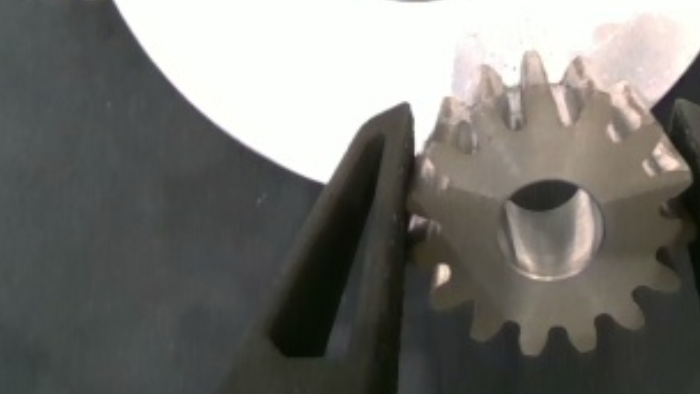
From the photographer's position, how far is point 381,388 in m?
0.079

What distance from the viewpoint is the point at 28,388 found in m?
0.227

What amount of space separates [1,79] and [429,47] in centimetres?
10.5

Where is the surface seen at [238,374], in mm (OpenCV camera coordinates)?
(-11, 18, 78)

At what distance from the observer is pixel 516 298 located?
4.14 inches

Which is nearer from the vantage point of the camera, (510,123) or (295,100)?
(510,123)

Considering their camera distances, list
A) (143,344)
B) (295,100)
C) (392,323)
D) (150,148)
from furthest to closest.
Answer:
1. (143,344)
2. (150,148)
3. (295,100)
4. (392,323)

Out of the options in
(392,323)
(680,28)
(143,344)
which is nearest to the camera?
(392,323)

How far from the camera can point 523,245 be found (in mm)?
110

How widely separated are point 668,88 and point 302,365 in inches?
4.24

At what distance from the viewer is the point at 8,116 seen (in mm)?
196

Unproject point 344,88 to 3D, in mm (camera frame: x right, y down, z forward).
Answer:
(-1, -23, 163)

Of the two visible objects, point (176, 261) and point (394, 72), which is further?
point (176, 261)

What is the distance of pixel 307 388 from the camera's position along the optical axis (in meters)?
0.076

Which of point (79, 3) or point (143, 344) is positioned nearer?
point (79, 3)

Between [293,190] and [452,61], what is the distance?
53 millimetres

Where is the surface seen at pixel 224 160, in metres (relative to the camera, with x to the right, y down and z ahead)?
(-0.029, -0.009, 0.187)

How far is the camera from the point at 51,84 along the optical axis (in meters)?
0.190

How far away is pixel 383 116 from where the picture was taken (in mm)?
116

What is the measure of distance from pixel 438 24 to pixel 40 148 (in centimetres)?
10.6

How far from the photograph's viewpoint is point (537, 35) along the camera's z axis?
0.149 meters

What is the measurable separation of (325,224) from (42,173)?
0.417 ft
